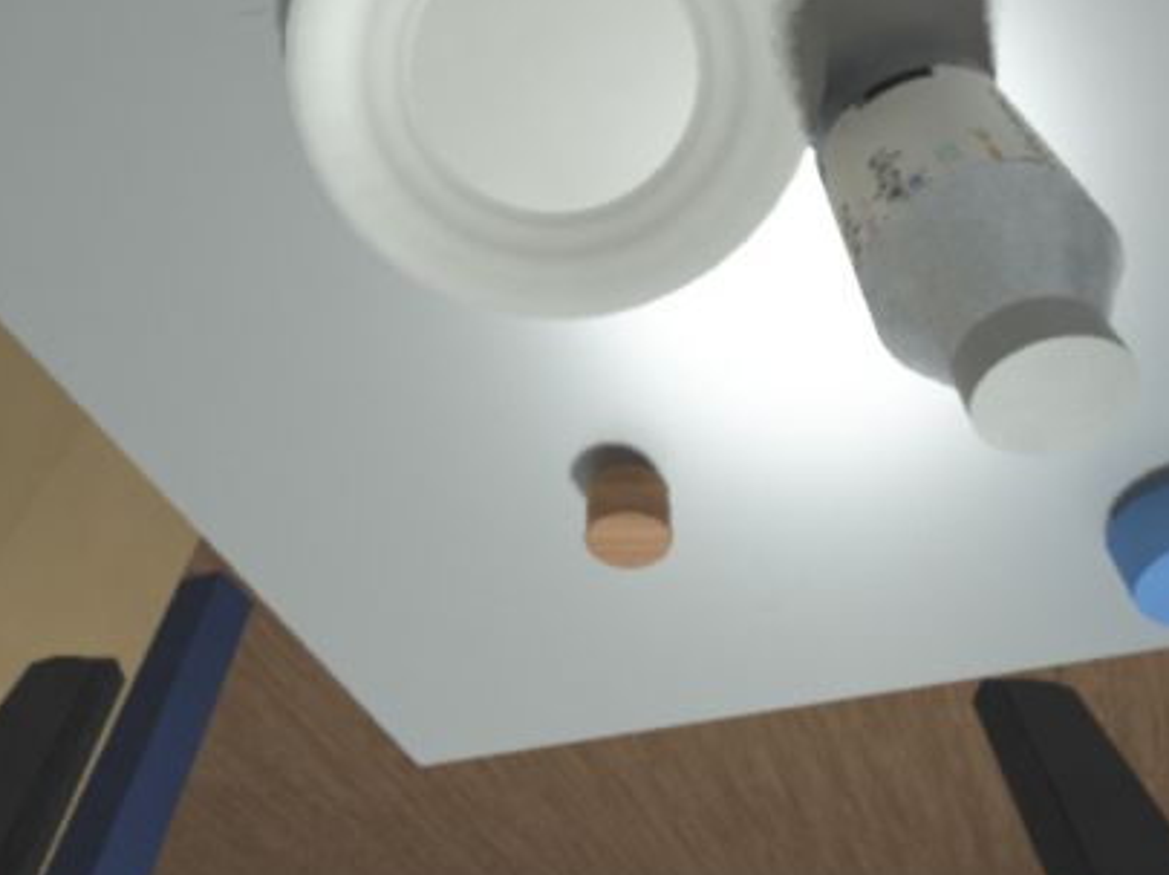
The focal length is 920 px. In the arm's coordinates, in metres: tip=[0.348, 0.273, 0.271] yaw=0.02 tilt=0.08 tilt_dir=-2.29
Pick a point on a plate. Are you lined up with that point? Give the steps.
Plate: pixel (555, 53)
Where the gripper would land: (589, 43)
Offset right in the image ≈ -0.009 m
Offset up in the image ≈ -0.004 m
Image right, in the arm's axes = (cos(yaw), sin(yaw)) = (cos(0.02), sin(0.02)) = (1.000, 0.020)
Image up, in the arm's axes = (-sin(yaw), cos(yaw)) = (-0.020, 1.000)
Move = offset right × image right + offset up × image up = -0.009 × (1.000, 0.020) + (-0.004) × (-0.020, 1.000) = (-0.009, -0.004) m
Goal = tip + move = (0.348, 0.273) + (-0.009, -0.004) = (0.339, 0.269) m
Length of the move = √((-0.009)² + (-0.004)²) = 0.010 m
Lined up (within 0.02 m)? 0.010 < 0.02, so yes
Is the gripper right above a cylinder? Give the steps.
Cylinder: pixel (627, 518)
Where the gripper would land: (589, 43)
Offset right in the image ≈ 0.023 m
Offset up in the image ≈ -0.168 m
Image right, in the arm's axes = (cos(yaw), sin(yaw)) = (cos(0.02), sin(0.02)) = (1.000, 0.020)
Image up, in the arm's axes = (-sin(yaw), cos(yaw)) = (-0.020, 1.000)
Move = offset right × image right + offset up × image up = 0.023 × (1.000, 0.020) + (-0.168) × (-0.020, 1.000) = (0.026, -0.168) m
Goal = tip + move = (0.348, 0.273) + (0.026, -0.168) = (0.374, 0.105) m
Length of the move = √(0.026² + (-0.168)²) = 0.170 m
Lined up (within 0.02 m)? 0.170 ≥ 0.02, so no
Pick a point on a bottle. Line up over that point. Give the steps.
Bottle: pixel (977, 249)
Where the gripper would land: (589, 43)
Offset right in the image ≈ 0.082 m
Offset up in the image ≈ -0.010 m
Image right, in the arm's axes = (cos(yaw), sin(yaw)) = (cos(0.02), sin(0.02)) = (1.000, 0.020)
Image up, in the arm's axes = (-sin(yaw), cos(yaw)) = (-0.020, 1.000)
Move = offset right × image right + offset up × image up = 0.082 × (1.000, 0.020) + (-0.010) × (-0.020, 1.000) = (0.082, -0.008) m
Goal = tip + move = (0.348, 0.273) + (0.082, -0.008) = (0.430, 0.265) m
Length of the move = √(0.082² + (-0.008)²) = 0.082 m
Lined up to begin with (within 0.02 m)? 0.082 ≥ 0.02, so no
